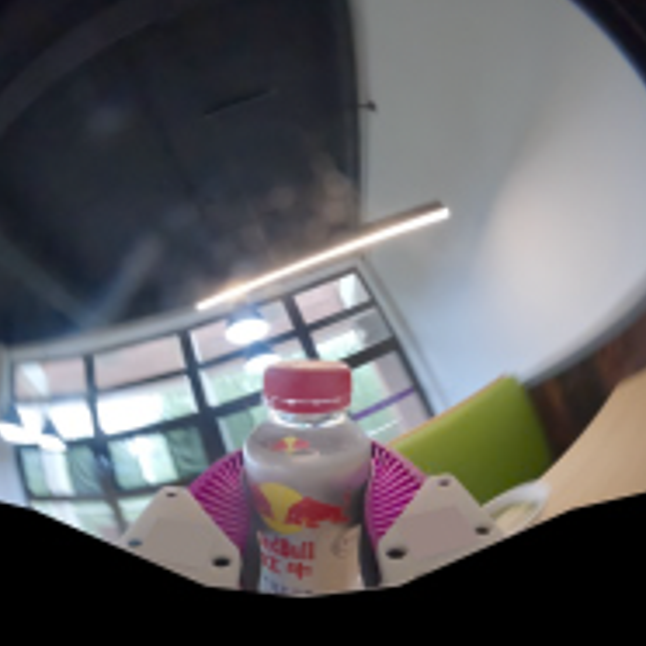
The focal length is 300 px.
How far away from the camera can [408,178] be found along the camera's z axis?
6.637 ft

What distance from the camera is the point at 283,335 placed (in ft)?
11.650

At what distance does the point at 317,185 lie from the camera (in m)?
2.840

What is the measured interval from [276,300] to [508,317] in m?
2.776

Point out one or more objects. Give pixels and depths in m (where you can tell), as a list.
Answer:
- long light strip (324,255): 1.282 m
- clear plastic bottle (307,491)

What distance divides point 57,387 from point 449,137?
4617mm

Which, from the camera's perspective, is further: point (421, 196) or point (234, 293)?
point (421, 196)

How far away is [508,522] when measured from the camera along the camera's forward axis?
13.67 inches

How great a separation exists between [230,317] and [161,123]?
1718 mm

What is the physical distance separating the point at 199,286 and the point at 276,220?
1.178 meters

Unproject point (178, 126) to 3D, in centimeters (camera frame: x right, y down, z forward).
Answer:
(-113.6, -159.4, 185.5)

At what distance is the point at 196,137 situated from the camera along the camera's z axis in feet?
6.551

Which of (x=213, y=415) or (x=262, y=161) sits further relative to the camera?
(x=213, y=415)

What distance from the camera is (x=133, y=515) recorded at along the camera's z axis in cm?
224.0

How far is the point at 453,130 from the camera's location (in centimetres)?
132.4

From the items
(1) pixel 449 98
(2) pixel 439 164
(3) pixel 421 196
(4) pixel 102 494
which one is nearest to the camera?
(1) pixel 449 98

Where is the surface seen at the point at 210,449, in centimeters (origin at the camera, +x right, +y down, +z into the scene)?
(-118.3, 135.6, 287.1)

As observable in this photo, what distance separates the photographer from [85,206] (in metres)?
1.926
